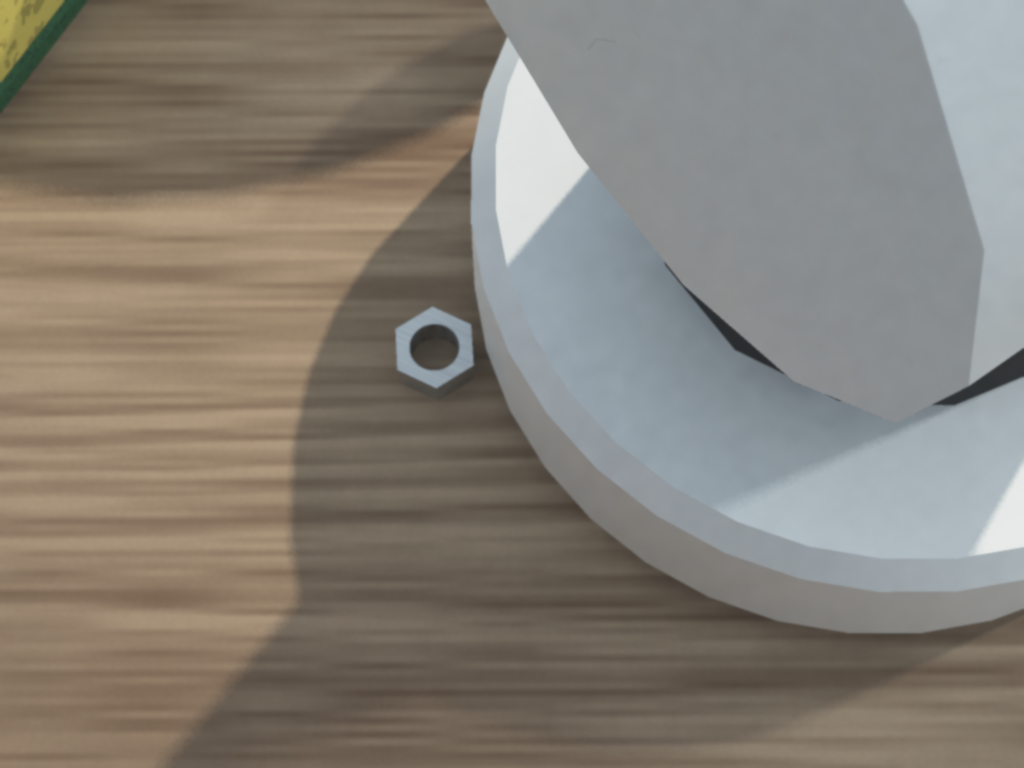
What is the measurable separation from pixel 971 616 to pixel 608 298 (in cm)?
7.7

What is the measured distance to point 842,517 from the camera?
29.1cm

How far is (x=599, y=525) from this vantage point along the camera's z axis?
32.3cm

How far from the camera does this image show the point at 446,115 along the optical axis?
13.94 inches

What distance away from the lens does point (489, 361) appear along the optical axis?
338 mm

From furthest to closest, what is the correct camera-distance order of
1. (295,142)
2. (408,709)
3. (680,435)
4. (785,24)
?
(295,142), (408,709), (680,435), (785,24)

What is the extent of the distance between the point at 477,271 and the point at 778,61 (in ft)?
0.459

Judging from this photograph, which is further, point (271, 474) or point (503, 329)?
point (271, 474)

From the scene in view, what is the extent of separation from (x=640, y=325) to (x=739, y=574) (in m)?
0.041

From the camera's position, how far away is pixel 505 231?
308 mm

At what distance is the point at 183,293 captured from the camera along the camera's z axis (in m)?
0.342

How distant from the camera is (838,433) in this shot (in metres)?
0.296

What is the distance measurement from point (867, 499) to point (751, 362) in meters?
0.027

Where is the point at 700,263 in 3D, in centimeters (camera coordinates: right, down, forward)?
(2.3, -1.5, 23.6)

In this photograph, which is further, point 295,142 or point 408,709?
point 295,142

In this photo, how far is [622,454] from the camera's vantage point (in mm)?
296

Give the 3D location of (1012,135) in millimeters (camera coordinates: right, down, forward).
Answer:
(42, -21, 166)
